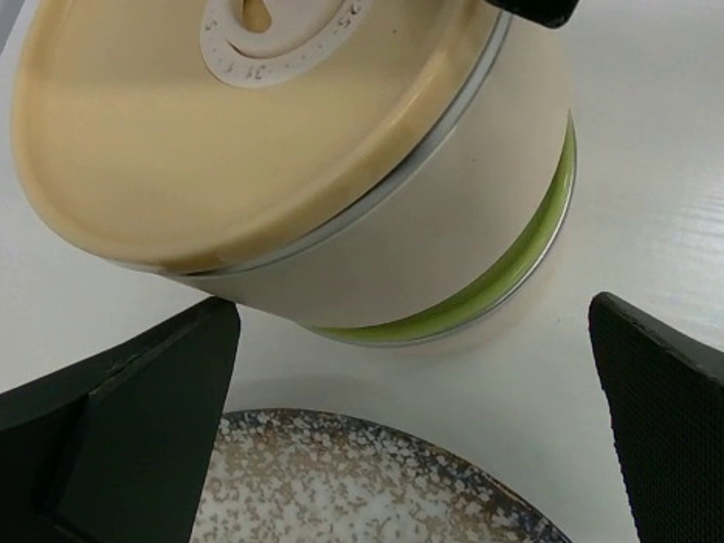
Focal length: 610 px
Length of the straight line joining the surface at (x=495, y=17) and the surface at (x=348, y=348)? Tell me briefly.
Just about 0.169 metres.

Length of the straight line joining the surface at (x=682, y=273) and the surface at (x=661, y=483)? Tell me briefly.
Just about 0.132 metres.

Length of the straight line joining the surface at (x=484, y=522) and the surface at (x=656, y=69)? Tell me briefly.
Just about 0.185 metres.

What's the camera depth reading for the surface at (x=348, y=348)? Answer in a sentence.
That's 0.248 metres.

